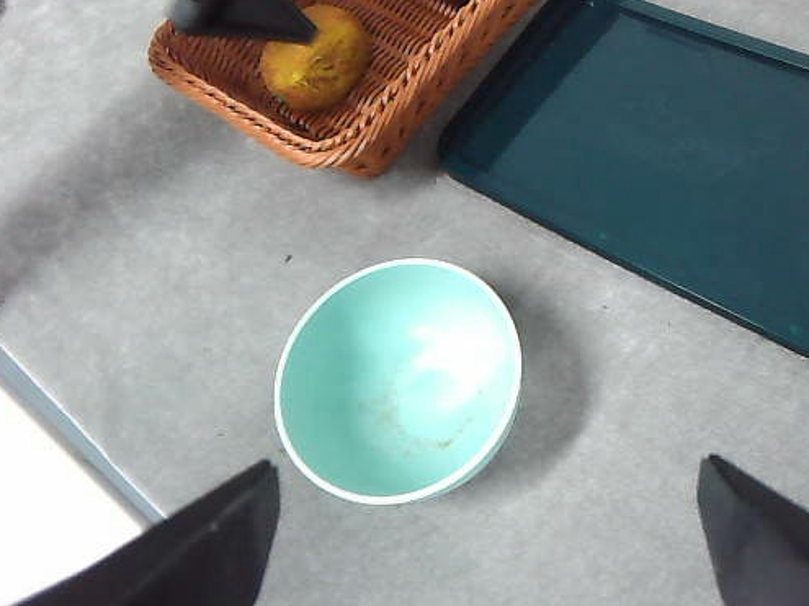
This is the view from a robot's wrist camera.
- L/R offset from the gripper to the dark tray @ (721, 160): Right by 12.9 cm.
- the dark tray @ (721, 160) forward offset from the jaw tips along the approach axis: 30.7 cm.
